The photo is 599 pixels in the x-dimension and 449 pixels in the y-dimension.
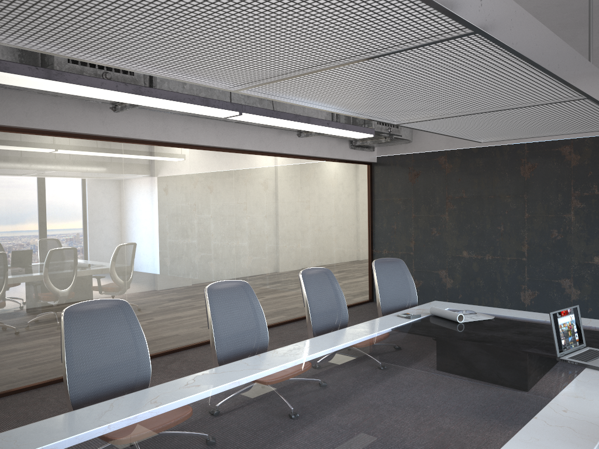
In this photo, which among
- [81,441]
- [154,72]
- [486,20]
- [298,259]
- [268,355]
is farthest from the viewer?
[298,259]

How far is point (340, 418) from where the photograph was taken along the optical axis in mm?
2263

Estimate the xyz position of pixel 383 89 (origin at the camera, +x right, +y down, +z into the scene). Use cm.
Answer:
(46, -75, 286)

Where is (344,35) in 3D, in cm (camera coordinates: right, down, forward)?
(17, -71, 196)

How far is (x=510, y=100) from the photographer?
3.22m

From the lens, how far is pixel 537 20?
2305 millimetres

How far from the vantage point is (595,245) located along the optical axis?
6.79 meters

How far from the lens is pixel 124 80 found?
3.99 metres

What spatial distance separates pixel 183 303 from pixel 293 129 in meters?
2.57

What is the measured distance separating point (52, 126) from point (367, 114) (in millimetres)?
3068

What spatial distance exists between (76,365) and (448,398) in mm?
1878

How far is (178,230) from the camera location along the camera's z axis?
20.0 feet

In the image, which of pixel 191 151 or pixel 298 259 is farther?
pixel 298 259

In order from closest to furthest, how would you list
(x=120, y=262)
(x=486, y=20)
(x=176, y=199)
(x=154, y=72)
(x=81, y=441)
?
(x=486, y=20) < (x=81, y=441) < (x=154, y=72) < (x=120, y=262) < (x=176, y=199)

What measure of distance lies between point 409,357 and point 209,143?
13.1 feet

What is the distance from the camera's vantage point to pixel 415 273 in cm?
856

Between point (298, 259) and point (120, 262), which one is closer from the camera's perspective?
point (120, 262)

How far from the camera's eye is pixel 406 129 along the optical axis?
7.88 metres

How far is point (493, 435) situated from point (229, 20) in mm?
1868

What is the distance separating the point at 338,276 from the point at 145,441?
647 centimetres

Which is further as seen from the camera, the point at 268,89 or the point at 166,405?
the point at 268,89

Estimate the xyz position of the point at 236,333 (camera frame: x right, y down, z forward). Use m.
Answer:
(-0.42, 0.73, 3.48)

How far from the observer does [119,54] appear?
2.15m
